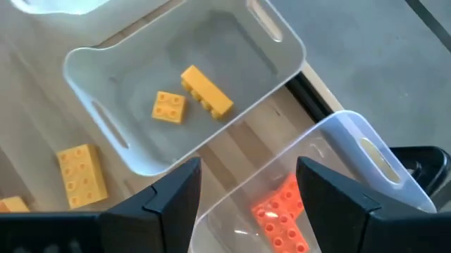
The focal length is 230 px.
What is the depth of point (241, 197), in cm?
27.4
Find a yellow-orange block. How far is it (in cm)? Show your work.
Position in the image: (85, 187)
Edge pixels: (74, 147), (89, 203)
Size in the image = √((89 - 74)² + (203 - 147)²) = 58 px
Physical size ≈ 6.2 cm
Distance from the camera = focal length × physical size / size in the image = 230 × 6.2 / 58 = 24.6 cm
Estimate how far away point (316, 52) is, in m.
1.233
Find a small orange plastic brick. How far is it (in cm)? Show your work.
Position in the image: (170, 104)
Edge pixels: (154, 104), (184, 110)
Size in the image = √((184 - 154)² + (110 - 104)²) = 31 px
Physical size ≈ 3.4 cm
Distance from the camera = focal length × physical size / size in the image = 230 × 3.4 / 31 = 25.2 cm
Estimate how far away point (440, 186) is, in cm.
24.2
